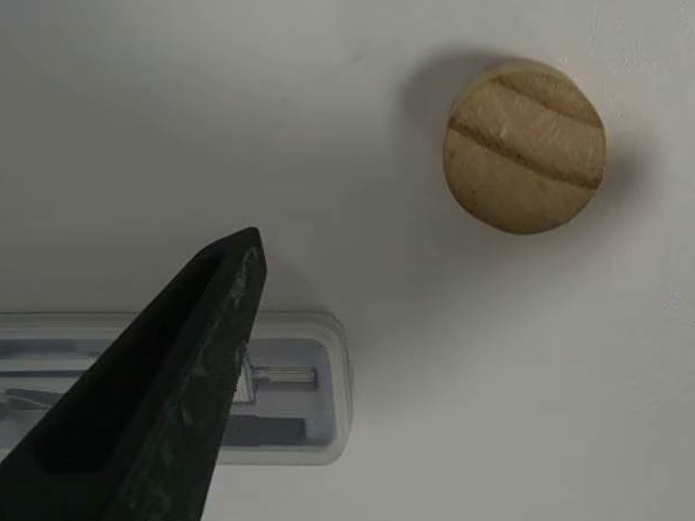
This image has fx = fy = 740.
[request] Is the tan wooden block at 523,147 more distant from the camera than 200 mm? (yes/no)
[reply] No.
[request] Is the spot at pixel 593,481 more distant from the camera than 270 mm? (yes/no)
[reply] No.
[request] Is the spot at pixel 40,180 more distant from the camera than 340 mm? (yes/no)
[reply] No.
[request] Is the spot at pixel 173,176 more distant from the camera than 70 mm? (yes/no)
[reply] Yes.
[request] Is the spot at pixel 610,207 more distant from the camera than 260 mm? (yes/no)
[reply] No.
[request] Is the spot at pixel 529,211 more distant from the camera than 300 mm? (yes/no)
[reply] No.
